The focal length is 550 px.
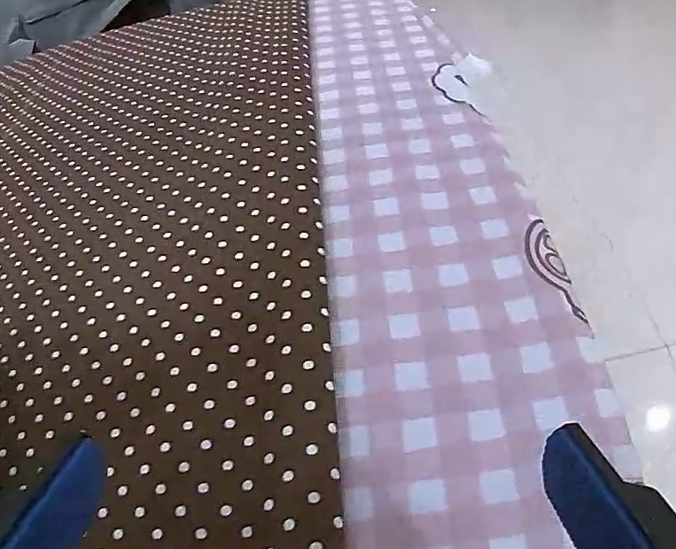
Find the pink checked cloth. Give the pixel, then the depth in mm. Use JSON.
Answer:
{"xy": [437, 353], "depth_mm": 208}

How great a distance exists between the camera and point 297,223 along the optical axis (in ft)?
0.874

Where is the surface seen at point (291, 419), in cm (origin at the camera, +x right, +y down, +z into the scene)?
(-1.7, 5.3, 19.6)

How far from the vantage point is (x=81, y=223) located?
293 mm

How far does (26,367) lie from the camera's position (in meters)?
0.226

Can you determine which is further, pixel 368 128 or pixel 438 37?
pixel 438 37

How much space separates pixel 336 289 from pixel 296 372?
4.5 centimetres

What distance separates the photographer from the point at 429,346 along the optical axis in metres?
0.211

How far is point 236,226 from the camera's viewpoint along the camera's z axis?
10.67 inches

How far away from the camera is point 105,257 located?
270mm

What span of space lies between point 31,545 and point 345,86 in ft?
1.108

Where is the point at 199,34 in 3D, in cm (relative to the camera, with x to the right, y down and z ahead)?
(-12.8, -22.5, 46.8)

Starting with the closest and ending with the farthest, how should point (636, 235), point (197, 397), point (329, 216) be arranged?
1. point (197, 397)
2. point (329, 216)
3. point (636, 235)

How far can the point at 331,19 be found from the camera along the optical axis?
17.52 inches

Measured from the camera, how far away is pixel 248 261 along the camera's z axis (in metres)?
0.253

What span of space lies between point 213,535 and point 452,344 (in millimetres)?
114

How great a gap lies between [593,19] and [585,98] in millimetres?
774

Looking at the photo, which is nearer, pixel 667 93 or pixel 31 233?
pixel 31 233
